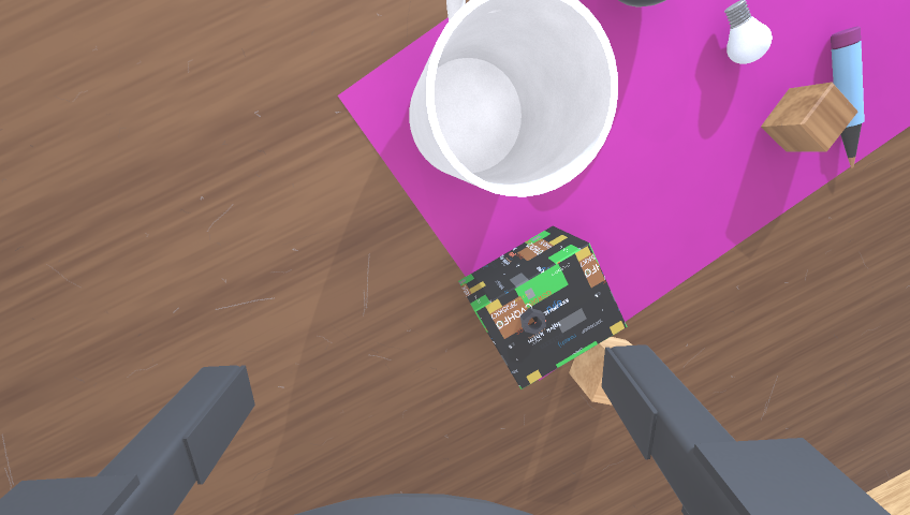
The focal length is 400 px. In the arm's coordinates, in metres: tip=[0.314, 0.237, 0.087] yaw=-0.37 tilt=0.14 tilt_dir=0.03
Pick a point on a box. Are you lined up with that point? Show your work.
Box: at (548, 288)
Spot straight below the gripper: (405, 251)
Error right in the picture ≈ 0.080 m
Error up in the picture ≈ -0.014 m
Picture right, in the arm's axes = (cos(yaw), sin(yaw)) = (cos(-0.37), sin(-0.37)) = (0.932, -0.362)
Picture up, in the arm's axes = (-sin(yaw), cos(yaw)) = (0.362, 0.932)
Move = error right × picture right + error up × picture up = 0.080 × (0.932, -0.362) + (-0.014) × (0.362, 0.932) = (0.069, -0.042) m
Target = tip + move = (0.314, 0.237) + (0.069, -0.042) = (0.383, 0.195) m
Distance to move = √(0.069² + (-0.042)²) = 0.081 m
Lined up (within 0.02 m)? 0.081 ≥ 0.02, so no
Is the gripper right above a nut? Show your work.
Nut: at (537, 325)
Spot straight below the gripper: (405, 251)
Error right in the picture ≈ 0.073 m
Error up in the picture ≈ -0.035 m
Picture right, in the arm's axes = (cos(yaw), sin(yaw)) = (cos(-0.37), sin(-0.37)) = (0.932, -0.362)
Picture up, in the arm's axes = (-sin(yaw), cos(yaw)) = (0.362, 0.932)
Move = error right × picture right + error up × picture up = 0.073 × (0.932, -0.362) + (-0.035) × (0.362, 0.932) = (0.055, -0.059) m
Target = tip + move = (0.314, 0.237) + (0.055, -0.059) = (0.369, 0.178) m
Distance to move = √(0.055² + (-0.059)²) = 0.081 m
Lined up (within 0.02 m)? 0.081 ≥ 0.02, so no
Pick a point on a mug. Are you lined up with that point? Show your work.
Mug: at (515, 94)
Spot straight below the gripper: (405, 251)
Error right in the picture ≈ 0.076 m
Error up in the picture ≈ 0.098 m
Picture right, in the arm's axes = (cos(yaw), sin(yaw)) = (cos(-0.37), sin(-0.37)) = (0.932, -0.362)
Picture up, in the arm's axes = (-sin(yaw), cos(yaw)) = (0.362, 0.932)
Move = error right × picture right + error up × picture up = 0.076 × (0.932, -0.362) + 0.098 × (0.362, 0.932) = (0.106, 0.064) m
Target = tip + move = (0.314, 0.237) + (0.106, 0.064) = (0.420, 0.301) m
Distance to move = √(0.106² + 0.064²) = 0.124 m
Lined up (within 0.02 m)? 0.124 ≥ 0.02, so no
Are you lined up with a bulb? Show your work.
Bulb: at (746, 34)
Spot straight below the gripper: (405, 251)
Error right in the picture ≈ 0.222 m
Error up in the picture ≈ 0.130 m
Picture right, in the arm's axes = (cos(yaw), sin(yaw)) = (cos(-0.37), sin(-0.37)) = (0.932, -0.362)
Picture up, in the arm's axes = (-sin(yaw), cos(yaw)) = (0.362, 0.932)
Move = error right × picture right + error up × picture up = 0.222 × (0.932, -0.362) + 0.130 × (0.362, 0.932) = (0.254, 0.041) m
Target = tip + move = (0.314, 0.237) + (0.254, 0.041) = (0.568, 0.278) m
Distance to move = √(0.254² + 0.041²) = 0.257 m
Lined up (within 0.02 m)? 0.257 ≥ 0.02, so no
